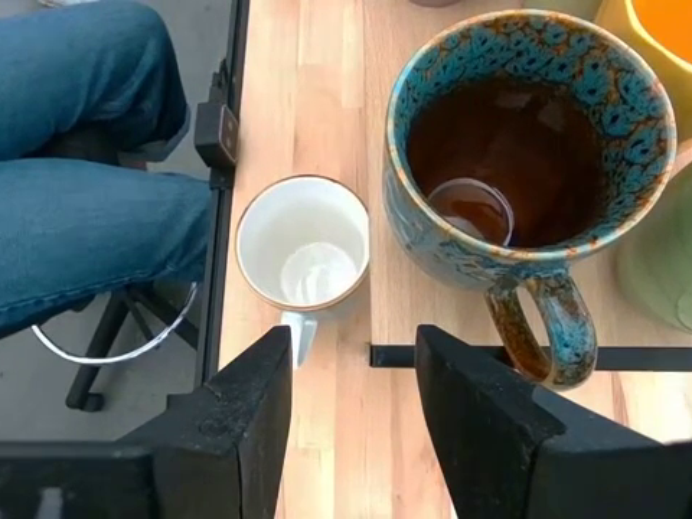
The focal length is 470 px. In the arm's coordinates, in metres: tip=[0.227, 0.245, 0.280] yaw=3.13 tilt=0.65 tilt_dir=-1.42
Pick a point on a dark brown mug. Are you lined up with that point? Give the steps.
Dark brown mug: pixel (528, 144)
Spot straight below the gripper: (371, 380)
Offset right in the picture ≈ 0.080 m
Offset up in the picture ≈ 0.104 m
Picture right, in the arm's axes = (cos(yaw), sin(yaw)) = (cos(3.13), sin(3.13)) = (-1.000, 0.012)
Picture up, in the arm's axes = (-sin(yaw), cos(yaw)) = (-0.012, -1.000)
Move = offset right * picture right + offset up * picture up = 0.080 * (-1.000, 0.012) + 0.104 * (-0.012, -1.000) = (-0.081, -0.103) m
Target = tip + move = (0.227, 0.245) + (-0.081, -0.103) = (0.146, 0.142) m
Length of the move = sqrt((-0.081)^2 + (-0.103)^2) = 0.131 m
Lined up (within 0.02 m)? 0.131 >= 0.02, so no
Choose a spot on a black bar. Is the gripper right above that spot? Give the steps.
Black bar: pixel (672, 359)
Spot straight below the gripper: (371, 380)
Offset right in the picture ≈ 0.145 m
Offset up in the picture ≈ 0.004 m
Picture right, in the arm's axes = (cos(yaw), sin(yaw)) = (cos(3.13), sin(3.13)) = (-1.000, 0.012)
Picture up, in the arm's axes = (-sin(yaw), cos(yaw)) = (-0.012, -1.000)
Move = offset right * picture right + offset up * picture up = 0.145 * (-1.000, 0.012) + 0.004 * (-0.012, -1.000) = (-0.145, -0.002) m
Target = tip + move = (0.227, 0.245) + (-0.145, -0.002) = (0.082, 0.243) m
Length of the move = sqrt((-0.145)^2 + (-0.002)^2) = 0.145 m
Lined up (within 0.02 m)? 0.145 >= 0.02, so no
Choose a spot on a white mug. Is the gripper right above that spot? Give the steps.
White mug: pixel (302, 260)
Spot straight below the gripper: (371, 380)
Offset right in the picture ≈ -0.043 m
Offset up in the picture ≈ 0.075 m
Picture right, in the arm's axes = (cos(yaw), sin(yaw)) = (cos(3.13), sin(3.13)) = (-1.000, 0.012)
Picture up, in the arm's axes = (-sin(yaw), cos(yaw)) = (-0.012, -1.000)
Move = offset right * picture right + offset up * picture up = -0.043 * (-1.000, 0.012) + 0.075 * (-0.012, -1.000) = (0.042, -0.076) m
Target = tip + move = (0.227, 0.245) + (0.042, -0.076) = (0.269, 0.169) m
Length of the move = sqrt(0.042^2 + (-0.076)^2) = 0.087 m
Lined up (within 0.02 m)? 0.087 >= 0.02, so no
